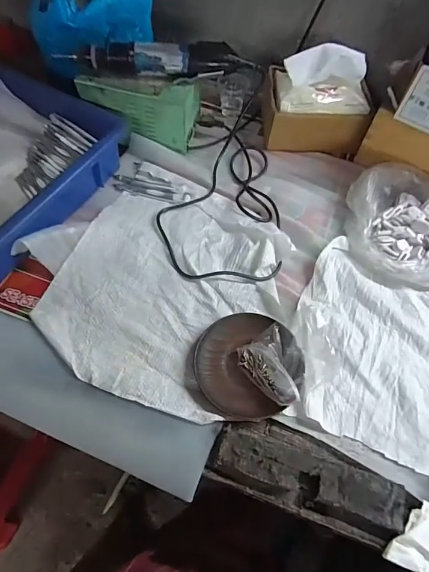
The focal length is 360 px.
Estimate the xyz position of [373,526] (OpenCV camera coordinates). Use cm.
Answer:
(14.5, 21.9, 32.4)

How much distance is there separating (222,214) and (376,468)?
351 millimetres

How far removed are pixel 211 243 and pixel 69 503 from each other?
2.583 feet

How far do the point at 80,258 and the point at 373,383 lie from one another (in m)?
0.381

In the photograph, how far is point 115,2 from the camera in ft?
1.513

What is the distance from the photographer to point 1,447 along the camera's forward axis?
93.6 centimetres

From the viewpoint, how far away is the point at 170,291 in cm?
44.2

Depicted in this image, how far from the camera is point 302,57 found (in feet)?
1.673

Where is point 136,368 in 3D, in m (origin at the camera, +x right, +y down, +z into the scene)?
(-0.087, 0.091, 0.394)

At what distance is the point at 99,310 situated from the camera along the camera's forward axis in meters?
0.427

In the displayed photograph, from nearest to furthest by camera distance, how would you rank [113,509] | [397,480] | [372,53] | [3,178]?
[397,480], [3,178], [372,53], [113,509]

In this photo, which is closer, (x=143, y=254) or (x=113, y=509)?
(x=143, y=254)

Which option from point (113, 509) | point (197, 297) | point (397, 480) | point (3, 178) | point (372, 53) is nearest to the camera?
point (397, 480)

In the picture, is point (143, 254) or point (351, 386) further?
point (143, 254)

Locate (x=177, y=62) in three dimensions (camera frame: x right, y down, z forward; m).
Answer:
(-0.049, -0.294, 0.469)

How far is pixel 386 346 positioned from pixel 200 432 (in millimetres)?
234

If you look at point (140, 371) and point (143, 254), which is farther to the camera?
point (143, 254)

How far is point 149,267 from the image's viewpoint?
45.6 centimetres

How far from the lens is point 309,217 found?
512mm

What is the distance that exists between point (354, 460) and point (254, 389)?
0.396 ft

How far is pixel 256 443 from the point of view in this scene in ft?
1.145

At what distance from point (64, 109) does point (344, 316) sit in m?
0.524

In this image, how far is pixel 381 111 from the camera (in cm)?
48.0
